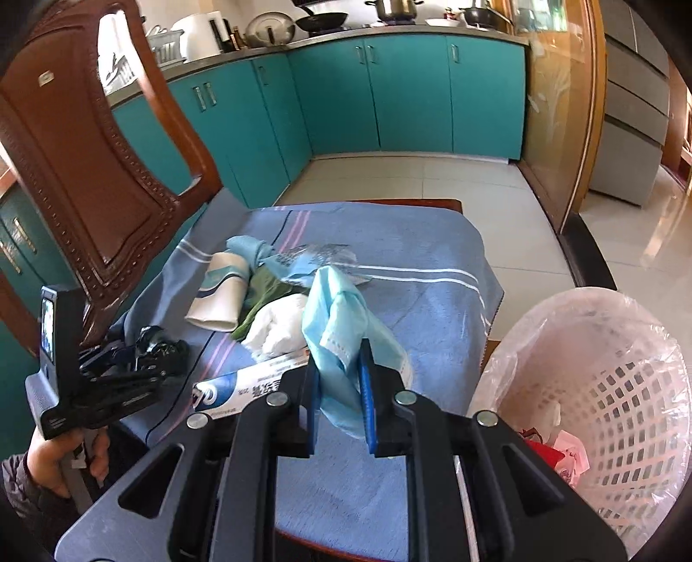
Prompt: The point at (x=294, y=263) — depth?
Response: 9.3 inches

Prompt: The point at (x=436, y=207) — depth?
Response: 13.7 inches

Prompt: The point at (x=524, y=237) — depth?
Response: 34.4 inches

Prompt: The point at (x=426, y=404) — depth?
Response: 2.9 inches

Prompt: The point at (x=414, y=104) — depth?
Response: 45.5 inches

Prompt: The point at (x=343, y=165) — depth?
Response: 57.2 inches

